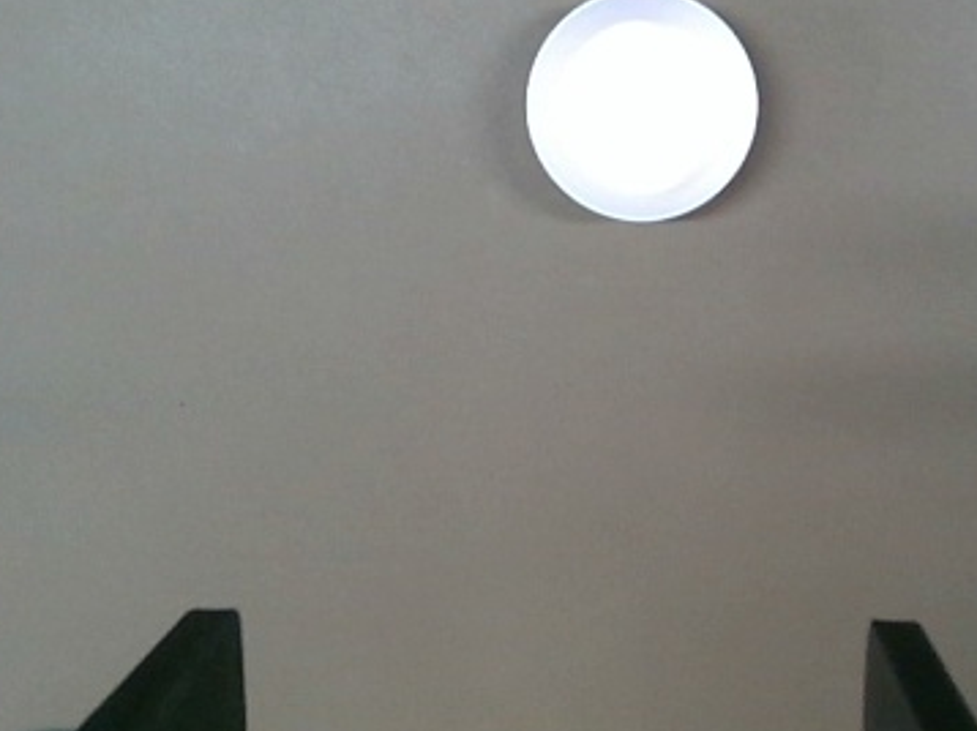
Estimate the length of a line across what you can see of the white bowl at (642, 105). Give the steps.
Physical size ≈ 12.5 cm
Edges: (525, 105), (760, 105)
Apparent size = 760 - 525 = 235 px
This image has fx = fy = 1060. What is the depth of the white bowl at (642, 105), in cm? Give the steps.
Depth = focal length × physical size / apparent size = 1060 × 12.5 / 235 = 56.4 cm
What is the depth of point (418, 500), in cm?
62.4
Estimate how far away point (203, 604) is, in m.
0.637
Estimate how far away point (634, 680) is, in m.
0.634
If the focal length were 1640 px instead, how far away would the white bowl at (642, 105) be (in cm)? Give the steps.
Depth = focal length × physical size / apparent size = 1640 × 12.5 / 235 = 87.2 cm
